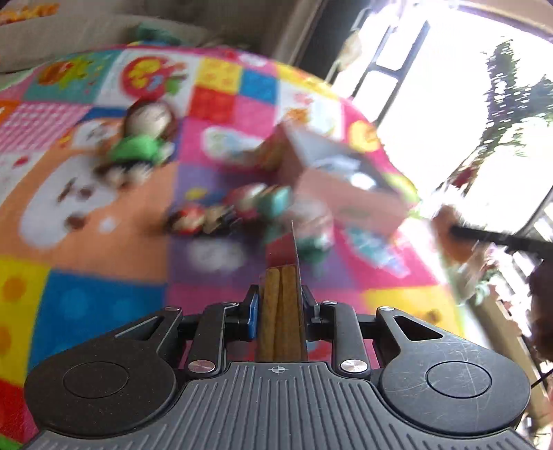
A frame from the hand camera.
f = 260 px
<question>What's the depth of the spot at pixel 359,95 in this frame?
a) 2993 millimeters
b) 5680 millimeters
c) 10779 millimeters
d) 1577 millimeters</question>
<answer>a</answer>
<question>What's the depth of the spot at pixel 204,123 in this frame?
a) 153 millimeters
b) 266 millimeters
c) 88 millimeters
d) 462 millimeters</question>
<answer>d</answer>
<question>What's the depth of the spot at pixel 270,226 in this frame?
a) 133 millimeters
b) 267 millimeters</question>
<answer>b</answer>
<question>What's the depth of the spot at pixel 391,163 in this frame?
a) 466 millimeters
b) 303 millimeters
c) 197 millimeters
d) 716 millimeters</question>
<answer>d</answer>
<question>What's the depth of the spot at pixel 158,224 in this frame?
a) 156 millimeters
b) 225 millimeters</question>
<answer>b</answer>
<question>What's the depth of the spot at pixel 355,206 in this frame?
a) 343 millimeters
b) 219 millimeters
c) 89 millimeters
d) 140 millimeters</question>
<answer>a</answer>
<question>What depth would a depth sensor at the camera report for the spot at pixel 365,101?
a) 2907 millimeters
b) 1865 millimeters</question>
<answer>a</answer>
